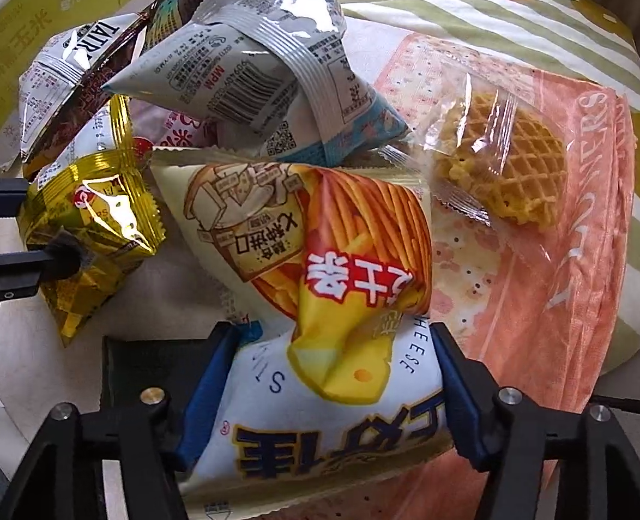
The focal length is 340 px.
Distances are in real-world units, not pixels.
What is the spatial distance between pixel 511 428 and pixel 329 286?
5.8 cm

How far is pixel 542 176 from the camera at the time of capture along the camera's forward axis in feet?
0.45

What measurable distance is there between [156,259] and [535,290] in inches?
7.86

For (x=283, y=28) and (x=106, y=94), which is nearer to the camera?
(x=283, y=28)

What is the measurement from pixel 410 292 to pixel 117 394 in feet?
0.51

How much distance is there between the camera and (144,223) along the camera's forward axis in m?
0.11

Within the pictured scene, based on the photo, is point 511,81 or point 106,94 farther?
point 511,81

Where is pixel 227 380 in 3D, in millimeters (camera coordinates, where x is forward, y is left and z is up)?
(89, 26, -35)

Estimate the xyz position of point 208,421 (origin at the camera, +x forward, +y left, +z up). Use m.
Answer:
(0.077, 0.029, -0.043)

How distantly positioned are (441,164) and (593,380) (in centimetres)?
12.0

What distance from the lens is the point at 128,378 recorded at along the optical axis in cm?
14.5

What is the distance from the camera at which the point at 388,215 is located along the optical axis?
9.6 cm

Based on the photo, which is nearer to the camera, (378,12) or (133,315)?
(133,315)

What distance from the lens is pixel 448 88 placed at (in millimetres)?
190

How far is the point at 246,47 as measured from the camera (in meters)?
0.09

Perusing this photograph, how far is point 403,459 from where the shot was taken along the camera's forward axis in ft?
0.31

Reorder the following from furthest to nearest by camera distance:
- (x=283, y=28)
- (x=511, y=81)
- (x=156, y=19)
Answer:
(x=511, y=81) > (x=156, y=19) > (x=283, y=28)

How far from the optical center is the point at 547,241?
144 millimetres

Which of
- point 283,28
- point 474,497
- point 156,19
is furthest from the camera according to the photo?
point 156,19

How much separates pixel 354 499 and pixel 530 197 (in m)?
0.17

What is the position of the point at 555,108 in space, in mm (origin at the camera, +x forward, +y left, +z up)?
(181, -172, 109)

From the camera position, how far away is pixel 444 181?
0.502ft

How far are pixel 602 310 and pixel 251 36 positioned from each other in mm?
164
